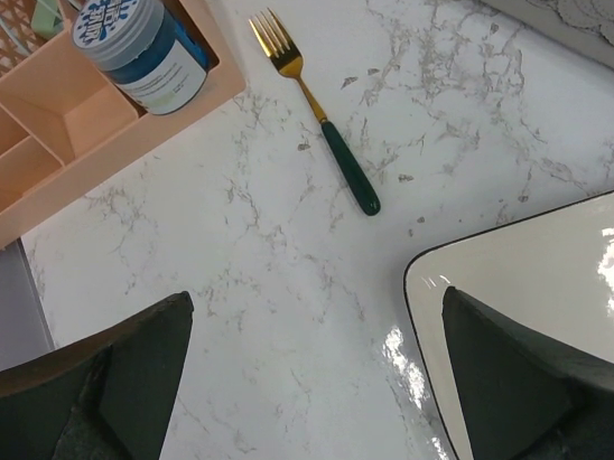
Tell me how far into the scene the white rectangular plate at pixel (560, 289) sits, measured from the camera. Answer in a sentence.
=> The camera is separated from the white rectangular plate at pixel (560, 289) by 284 millimetres.
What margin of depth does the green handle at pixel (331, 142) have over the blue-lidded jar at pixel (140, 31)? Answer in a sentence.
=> The green handle at pixel (331, 142) is farther from the camera than the blue-lidded jar at pixel (140, 31) by 52 millimetres.
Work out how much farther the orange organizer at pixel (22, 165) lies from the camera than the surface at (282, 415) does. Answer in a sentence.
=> The distance from the camera to the orange organizer at pixel (22, 165) exceeds that to the surface at (282, 415) by 55 millimetres.
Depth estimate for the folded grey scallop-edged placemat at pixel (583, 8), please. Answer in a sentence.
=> From the lens, the folded grey scallop-edged placemat at pixel (583, 8) is about 294 millimetres away.
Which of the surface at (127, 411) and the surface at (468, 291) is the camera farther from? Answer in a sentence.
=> Measured from the camera, the farther of the surface at (127, 411) and the surface at (468, 291) is the surface at (468, 291).
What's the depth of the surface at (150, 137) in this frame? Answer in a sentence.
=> The camera sees the surface at (150, 137) at a depth of 380 millimetres.
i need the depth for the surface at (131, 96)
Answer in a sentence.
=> From the viewpoint of this photo, the surface at (131, 96) is 326 millimetres away.
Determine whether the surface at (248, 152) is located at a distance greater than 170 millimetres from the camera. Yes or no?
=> yes
